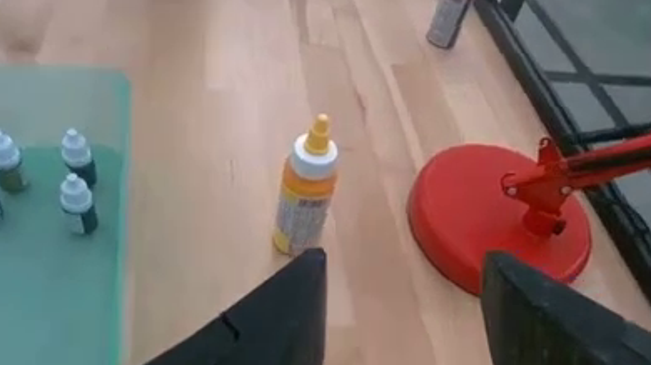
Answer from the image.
Distance of the surface at (620, 34) relative to the surface at (14, 320)? Close to 124.0 inches.
Does the gap between the lens and the surface at (127, 9) exceed 42 inches? nope
Tell me by how much the surface at (514, 59) is farther from the camera than the surface at (166, 320). About 10.6 inches further away.
Which is more close to camera, the surface at (14, 320) or the surface at (177, 234)? The surface at (14, 320) is nearer.
Is the surface at (620, 34) or the surface at (608, 205) the nearer one? The nearer one is the surface at (608, 205).
